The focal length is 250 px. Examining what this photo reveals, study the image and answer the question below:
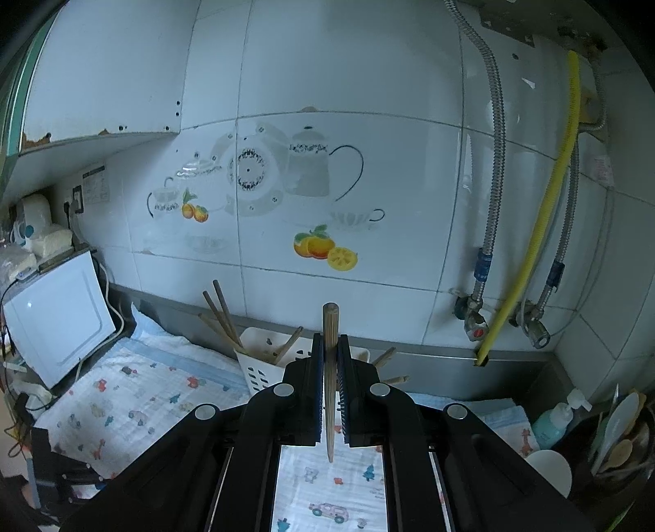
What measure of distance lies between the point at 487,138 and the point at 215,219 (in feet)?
1.468

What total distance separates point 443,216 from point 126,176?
0.630 metres

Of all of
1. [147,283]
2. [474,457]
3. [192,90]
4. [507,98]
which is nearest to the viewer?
[474,457]

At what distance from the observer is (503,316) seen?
340 millimetres

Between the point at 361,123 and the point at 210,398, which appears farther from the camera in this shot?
the point at 210,398

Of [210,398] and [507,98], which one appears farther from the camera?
[210,398]

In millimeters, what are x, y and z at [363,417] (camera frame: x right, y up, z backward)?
(12, -45, -72)

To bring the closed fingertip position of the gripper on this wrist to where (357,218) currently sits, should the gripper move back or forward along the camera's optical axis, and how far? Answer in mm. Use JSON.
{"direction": "forward", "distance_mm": 222}

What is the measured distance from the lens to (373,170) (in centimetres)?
31.7

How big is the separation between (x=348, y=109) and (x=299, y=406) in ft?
1.137

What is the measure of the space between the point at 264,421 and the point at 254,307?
0.411m

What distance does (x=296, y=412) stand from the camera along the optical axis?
72 mm

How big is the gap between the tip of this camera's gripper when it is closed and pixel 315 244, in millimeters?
266

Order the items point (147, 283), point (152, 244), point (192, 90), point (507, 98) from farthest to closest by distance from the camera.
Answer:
1. point (147, 283)
2. point (152, 244)
3. point (192, 90)
4. point (507, 98)

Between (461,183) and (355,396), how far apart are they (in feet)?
1.080

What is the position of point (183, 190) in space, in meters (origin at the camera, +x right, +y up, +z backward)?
(-0.258, 0.158, -0.385)

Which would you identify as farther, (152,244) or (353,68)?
(152,244)

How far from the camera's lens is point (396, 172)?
1.024 ft

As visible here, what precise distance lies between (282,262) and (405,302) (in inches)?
8.21

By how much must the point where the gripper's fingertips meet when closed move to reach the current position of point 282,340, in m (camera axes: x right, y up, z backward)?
(-0.071, -0.062, -0.260)

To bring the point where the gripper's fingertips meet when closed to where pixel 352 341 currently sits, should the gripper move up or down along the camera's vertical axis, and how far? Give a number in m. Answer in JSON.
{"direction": "down", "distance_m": 0.075}

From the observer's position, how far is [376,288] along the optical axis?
0.391 metres

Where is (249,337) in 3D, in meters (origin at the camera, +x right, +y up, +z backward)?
(-0.124, -0.097, -0.388)

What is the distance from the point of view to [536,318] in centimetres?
30.2

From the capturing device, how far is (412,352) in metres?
0.403

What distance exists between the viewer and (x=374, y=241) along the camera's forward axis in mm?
360

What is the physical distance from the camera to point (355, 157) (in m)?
0.315
